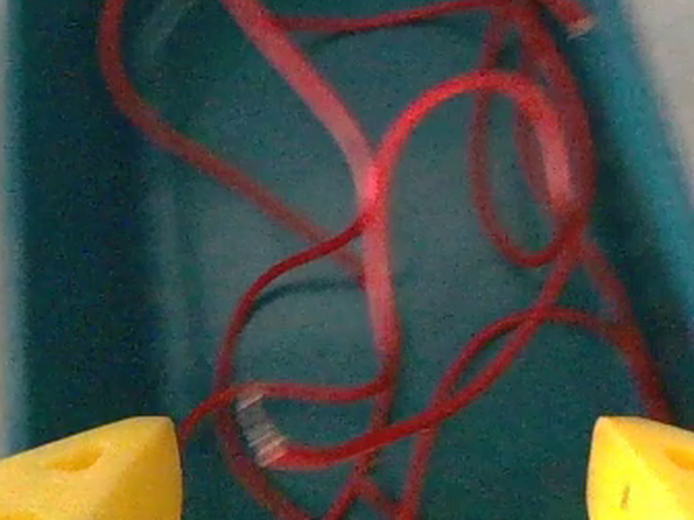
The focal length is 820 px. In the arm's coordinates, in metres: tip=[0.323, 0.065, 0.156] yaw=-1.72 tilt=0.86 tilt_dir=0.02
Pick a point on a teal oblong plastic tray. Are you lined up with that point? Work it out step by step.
Teal oblong plastic tray: pixel (137, 251)
Going straight down, the gripper lands at: (484, 477)
Error right in the image ≈ -0.104 m
Error up in the image ≈ 0.066 m
Image right, in the arm's axes = (cos(yaw), sin(yaw)) = (cos(-1.72), sin(-1.72)) = (-0.149, -0.989)
Image up, in the arm's axes = (-sin(yaw), cos(yaw)) = (0.989, -0.149)
Move = error right × image right + error up × image up = -0.104 × (-0.149, -0.989) + 0.066 × (0.989, -0.149) = (0.081, 0.093) m
New position = tip + move = (0.323, 0.065) + (0.081, 0.093) = (0.404, 0.158) m
Distance to move = √(0.081² + 0.093²) = 0.123 m
Lined up (within 0.02 m)? 0.123 ≥ 0.02, so no
